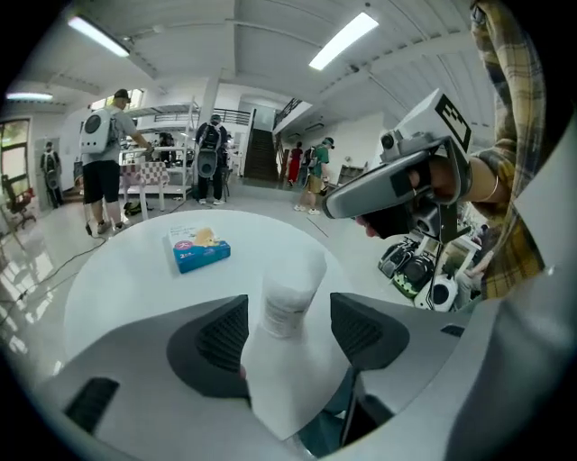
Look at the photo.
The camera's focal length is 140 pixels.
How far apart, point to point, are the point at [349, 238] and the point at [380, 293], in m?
Around 1.170 meters
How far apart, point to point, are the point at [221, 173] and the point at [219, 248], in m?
Around 2.457 meters
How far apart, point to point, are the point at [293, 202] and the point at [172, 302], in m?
Around 3.539 meters
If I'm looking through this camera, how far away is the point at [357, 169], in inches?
Around 118.4 inches
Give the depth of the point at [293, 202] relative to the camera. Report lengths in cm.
Around 355.7 centimeters
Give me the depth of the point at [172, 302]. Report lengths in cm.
Around 12.4 centimeters
